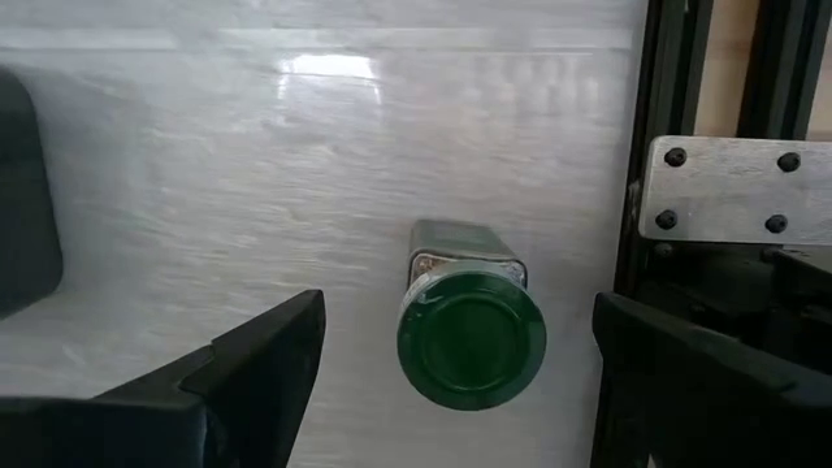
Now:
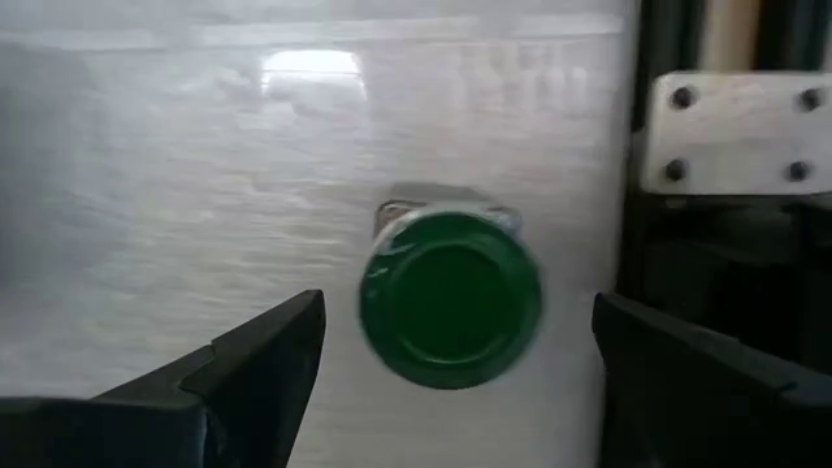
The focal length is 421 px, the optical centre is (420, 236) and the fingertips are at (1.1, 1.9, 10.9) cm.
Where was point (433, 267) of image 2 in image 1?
[458, 313]
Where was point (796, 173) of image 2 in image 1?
[776, 225]
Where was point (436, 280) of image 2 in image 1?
[460, 324]
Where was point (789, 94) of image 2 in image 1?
[771, 156]
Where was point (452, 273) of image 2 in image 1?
[473, 319]
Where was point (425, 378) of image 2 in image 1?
[449, 402]
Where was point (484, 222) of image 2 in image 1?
[500, 279]
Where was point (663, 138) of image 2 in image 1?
[656, 191]
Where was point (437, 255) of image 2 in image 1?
[461, 304]
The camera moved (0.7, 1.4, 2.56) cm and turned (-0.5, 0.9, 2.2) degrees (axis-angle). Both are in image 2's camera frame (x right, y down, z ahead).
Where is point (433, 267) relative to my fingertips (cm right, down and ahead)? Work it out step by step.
Same point in image 1: (458, 313)
Lens distortion: small
With the camera's turn undone = (458, 313) rotated by (0.5, -0.9, -2.2) degrees = (454, 308)
Parallax in y = 308 − 267 = 41 px
Pixels from centre = 308 − 236 = 72 px
Depth = (focal length × move down − pixels from centre × move ahead) / parallax = (421 × 1.4 − 72 × 2.56) / 41 = (589.4 − 184.32) / 41 = 405.08 / 41 = 9.9 cm
Right of the camera = (x − centre x) × depth / focal length = (433 − 420) × 9.9 / 421 = 0.3 cm
Down from the camera = (y − centre y) × depth / focal length = (267 − 236) × 9.9 / 421 = 0.7 cm
From the fingertips = (right, down, depth) − fingertips = (0.3, 0.7, 9.9) − (1.1, 1.9, 10.9) = (-0.8, -1.2, -1.0) cm
Would the fingertips close on that exact spot? maybe
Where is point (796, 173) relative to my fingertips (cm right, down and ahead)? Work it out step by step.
Same point in image 1: (776, 225)
Lens distortion: small
With the camera's turn undone = (776, 225) rotated by (0.5, -0.9, -2.2) degrees = (764, 208)
Parallax in y = 208 − 173 = 35 px
Pixels from centre = 208 − 236 = -28 px
Depth = (focal length × move down − pixels from centre × move ahead) / parallax = (421 × 1.4 − (-28) × 2.56) / 35 = (589.4 − (-71.68)) / 35 = 661.08 / 35 = 18.9 cm
Right of the camera ≈ 17.1 cm
Down from the camera ≈ -2.9 cm
From the fingertips = (right, down, depth) − fingertips = (17.1, -2.9, 18.9) − (1.1, 1.9, 10.9) = (16.0, -4.8, 8.0) cm
Would the fingertips close on that exact spot? no
